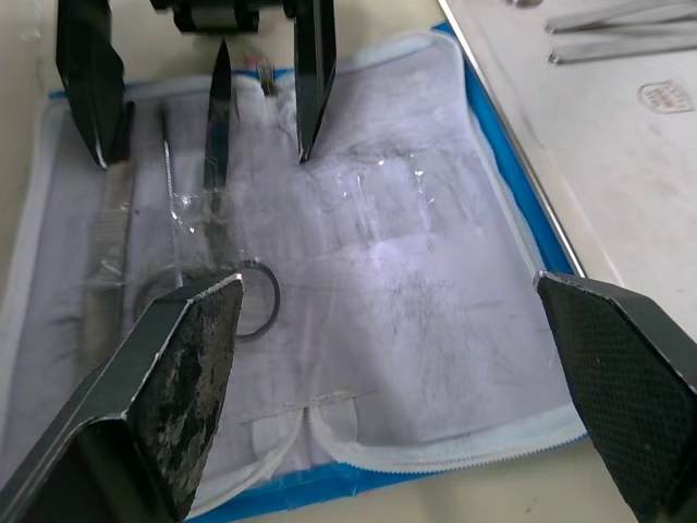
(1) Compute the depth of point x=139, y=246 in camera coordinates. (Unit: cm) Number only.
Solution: 14.8
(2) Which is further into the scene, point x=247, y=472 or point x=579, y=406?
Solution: point x=247, y=472
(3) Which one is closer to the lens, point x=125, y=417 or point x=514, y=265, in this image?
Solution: point x=125, y=417
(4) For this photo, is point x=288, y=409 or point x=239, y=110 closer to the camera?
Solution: point x=288, y=409
